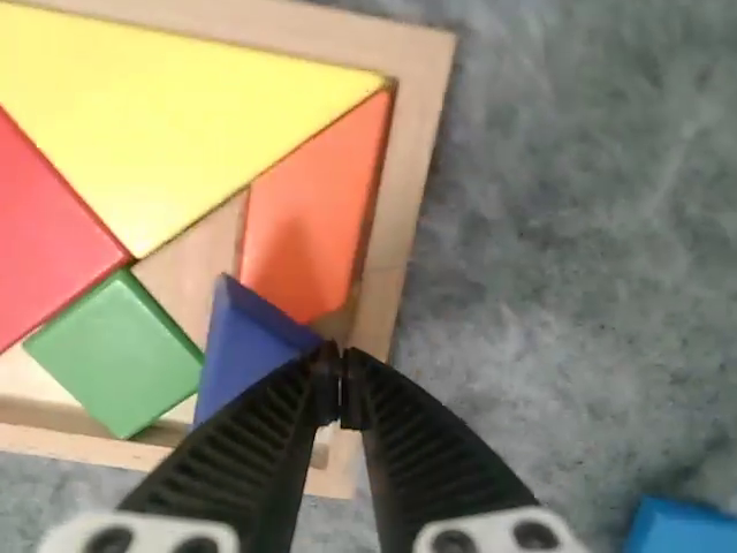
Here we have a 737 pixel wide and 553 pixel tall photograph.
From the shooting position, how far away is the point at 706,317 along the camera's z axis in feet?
0.437

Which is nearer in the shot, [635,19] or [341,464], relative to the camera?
[635,19]

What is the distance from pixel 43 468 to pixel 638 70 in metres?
0.191

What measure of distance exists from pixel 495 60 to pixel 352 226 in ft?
0.157

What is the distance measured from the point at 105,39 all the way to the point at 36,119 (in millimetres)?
23

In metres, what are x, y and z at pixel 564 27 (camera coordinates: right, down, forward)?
(0.040, -0.053, 0.111)

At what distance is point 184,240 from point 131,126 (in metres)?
0.027

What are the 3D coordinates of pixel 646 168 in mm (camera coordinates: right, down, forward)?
(62, -25, 121)

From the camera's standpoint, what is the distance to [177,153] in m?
0.113

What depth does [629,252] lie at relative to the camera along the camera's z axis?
0.128m

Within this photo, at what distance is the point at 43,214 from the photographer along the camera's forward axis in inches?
4.61

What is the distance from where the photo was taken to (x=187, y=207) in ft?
0.384

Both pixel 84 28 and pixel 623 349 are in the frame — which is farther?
pixel 623 349

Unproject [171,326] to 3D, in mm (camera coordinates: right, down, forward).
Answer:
(-51, 12, 128)

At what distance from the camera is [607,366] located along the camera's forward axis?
13.9 cm

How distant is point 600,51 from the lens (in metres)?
0.113

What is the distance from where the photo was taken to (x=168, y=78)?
0.108 metres

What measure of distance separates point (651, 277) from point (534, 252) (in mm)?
30

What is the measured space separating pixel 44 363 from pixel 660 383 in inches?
6.29

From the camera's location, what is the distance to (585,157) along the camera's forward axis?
0.120m

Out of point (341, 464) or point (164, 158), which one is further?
point (341, 464)
